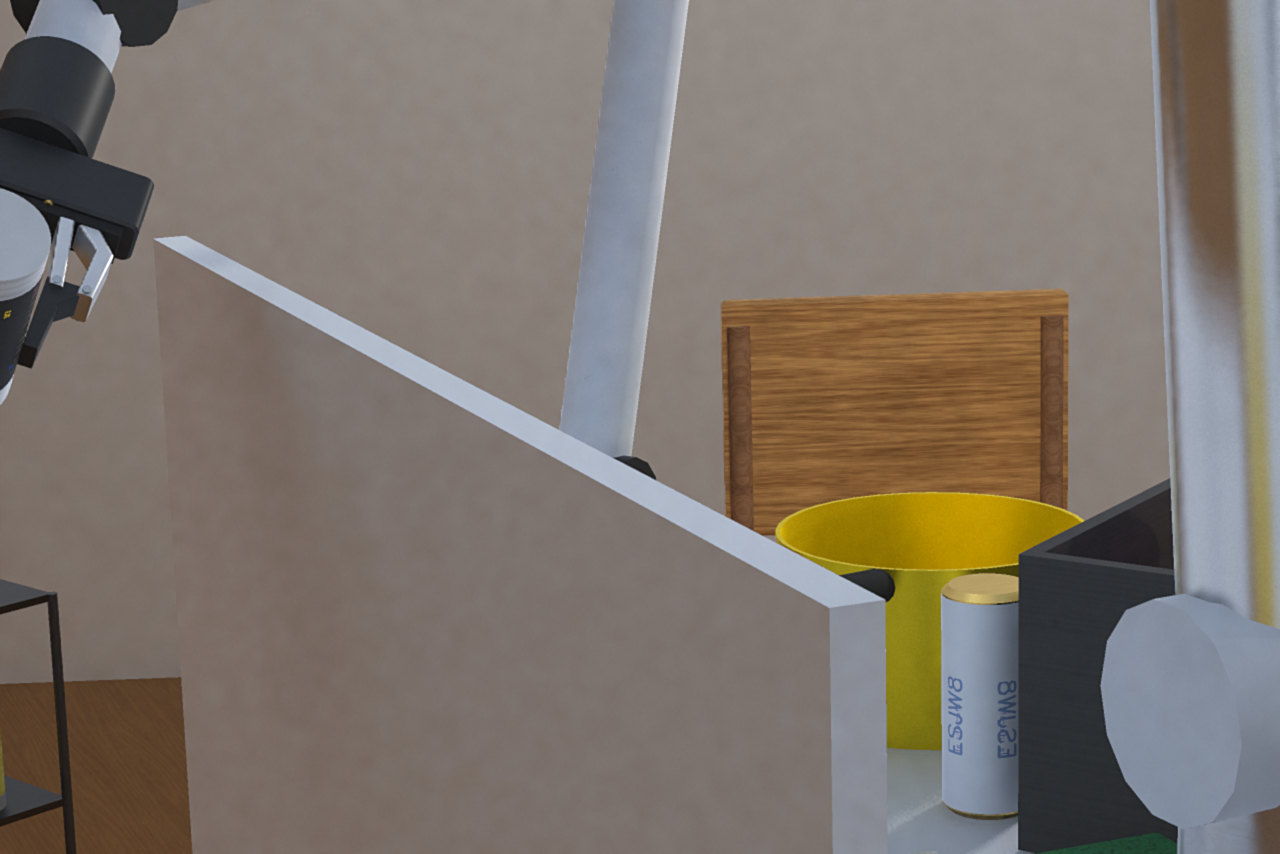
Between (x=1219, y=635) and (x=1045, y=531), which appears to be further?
(x=1045, y=531)

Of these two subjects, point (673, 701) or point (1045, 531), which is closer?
point (673, 701)

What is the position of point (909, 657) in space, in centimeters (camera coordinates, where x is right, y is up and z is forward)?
(16.4, -14.1, 177.0)

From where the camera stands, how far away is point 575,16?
472.7cm

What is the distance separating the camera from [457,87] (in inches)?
186.77

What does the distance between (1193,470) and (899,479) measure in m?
2.284

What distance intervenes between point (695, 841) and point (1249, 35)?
1.399 ft

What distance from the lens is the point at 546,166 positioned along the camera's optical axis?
4.777 meters

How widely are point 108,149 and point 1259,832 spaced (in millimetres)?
3712

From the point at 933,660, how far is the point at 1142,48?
124.75 inches

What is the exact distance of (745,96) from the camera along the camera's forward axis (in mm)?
4765

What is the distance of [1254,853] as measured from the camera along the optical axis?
1271 mm

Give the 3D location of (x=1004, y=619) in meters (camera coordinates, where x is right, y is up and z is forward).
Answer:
(0.205, -0.108, 1.632)

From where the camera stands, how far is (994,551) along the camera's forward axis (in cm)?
193.9

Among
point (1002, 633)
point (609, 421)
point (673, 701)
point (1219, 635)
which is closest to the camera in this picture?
point (673, 701)

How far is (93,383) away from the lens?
15.832 feet

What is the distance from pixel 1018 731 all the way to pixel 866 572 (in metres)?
0.177

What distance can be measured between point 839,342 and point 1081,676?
76.75 inches

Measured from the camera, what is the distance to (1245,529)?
1.247 meters

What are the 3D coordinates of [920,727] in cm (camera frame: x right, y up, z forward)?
(17.2, -18.4, 177.9)

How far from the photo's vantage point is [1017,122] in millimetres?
4791

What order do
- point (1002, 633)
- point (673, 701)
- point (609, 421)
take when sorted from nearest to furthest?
point (673, 701)
point (1002, 633)
point (609, 421)

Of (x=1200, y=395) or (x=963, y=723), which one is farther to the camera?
(x=963, y=723)
